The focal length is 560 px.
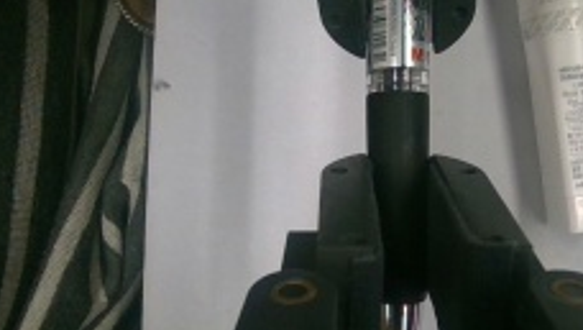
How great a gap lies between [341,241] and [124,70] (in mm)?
185

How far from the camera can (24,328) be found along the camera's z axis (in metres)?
0.224

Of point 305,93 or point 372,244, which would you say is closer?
point 372,244

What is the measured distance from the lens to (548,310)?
6.0cm

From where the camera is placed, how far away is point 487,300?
0.069 meters

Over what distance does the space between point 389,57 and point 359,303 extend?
0.119 feet

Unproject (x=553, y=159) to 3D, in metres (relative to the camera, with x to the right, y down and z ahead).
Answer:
(0.084, -0.002, 0.170)

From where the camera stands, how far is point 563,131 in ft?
0.544

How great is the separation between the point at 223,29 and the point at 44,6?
7.4 cm

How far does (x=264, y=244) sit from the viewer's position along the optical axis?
0.624 ft

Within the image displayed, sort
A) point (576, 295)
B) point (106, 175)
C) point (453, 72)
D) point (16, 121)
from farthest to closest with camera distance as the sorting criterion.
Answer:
point (106, 175) → point (16, 121) → point (453, 72) → point (576, 295)

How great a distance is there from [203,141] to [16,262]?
88 millimetres

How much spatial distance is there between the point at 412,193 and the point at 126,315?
0.586 feet

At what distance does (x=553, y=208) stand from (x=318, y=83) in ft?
0.290

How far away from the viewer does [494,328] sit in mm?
70

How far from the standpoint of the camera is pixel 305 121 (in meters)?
0.190

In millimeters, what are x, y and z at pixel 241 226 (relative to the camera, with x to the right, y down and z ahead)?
(-16, 21, 191)

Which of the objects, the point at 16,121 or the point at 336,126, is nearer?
the point at 336,126

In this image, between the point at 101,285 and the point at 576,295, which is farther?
the point at 101,285

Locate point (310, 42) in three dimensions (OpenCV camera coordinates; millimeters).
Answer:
(7, -42, 190)

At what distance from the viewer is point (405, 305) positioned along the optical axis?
0.286 ft

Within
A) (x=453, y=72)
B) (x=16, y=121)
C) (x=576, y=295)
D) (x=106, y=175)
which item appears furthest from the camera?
(x=106, y=175)

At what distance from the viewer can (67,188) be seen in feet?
0.737
